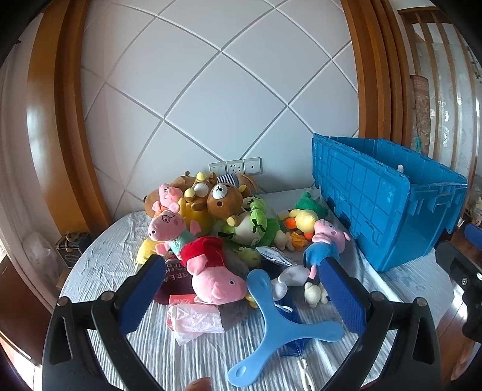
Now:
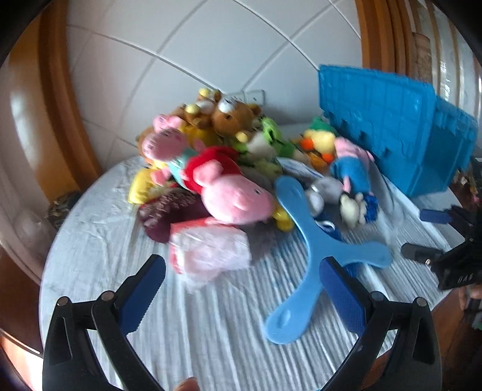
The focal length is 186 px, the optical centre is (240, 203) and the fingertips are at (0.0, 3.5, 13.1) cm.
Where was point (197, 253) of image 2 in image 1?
[185, 322]
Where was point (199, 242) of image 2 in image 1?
[186, 315]
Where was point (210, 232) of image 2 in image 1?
[195, 309]
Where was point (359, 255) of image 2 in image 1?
[309, 333]
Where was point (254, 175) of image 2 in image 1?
[234, 263]
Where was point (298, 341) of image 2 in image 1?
[250, 386]
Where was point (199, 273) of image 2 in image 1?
[187, 333]
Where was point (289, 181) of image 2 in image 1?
[258, 273]
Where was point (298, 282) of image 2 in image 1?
[256, 347]
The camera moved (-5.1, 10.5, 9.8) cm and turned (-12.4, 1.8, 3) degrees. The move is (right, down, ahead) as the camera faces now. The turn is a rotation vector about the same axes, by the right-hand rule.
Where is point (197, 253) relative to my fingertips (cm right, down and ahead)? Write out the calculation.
Same point in image 1: (185, 322)
Lens distortion: too large to triangulate
Depth: about 25.5 cm
Right of the camera: about -6.2 cm
Down from the camera: about 7.2 cm
Offset = (right, down, depth) - fingertips = (-6.2, 7.2, 25.5) - (0.0, 3.5, 13.1) = (-6.2, 3.7, 12.4) cm
Between the fingers? no
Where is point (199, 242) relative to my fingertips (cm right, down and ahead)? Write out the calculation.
Same point in image 1: (186, 315)
Lens distortion: too large to triangulate
Depth: about 25.6 cm
Right of the camera: about -5.8 cm
Down from the camera: about 5.6 cm
Offset = (right, down, depth) - fingertips = (-5.8, 5.6, 25.6) - (0.0, 3.5, 13.1) = (-5.8, 2.1, 12.5) cm
Between the fingers? no
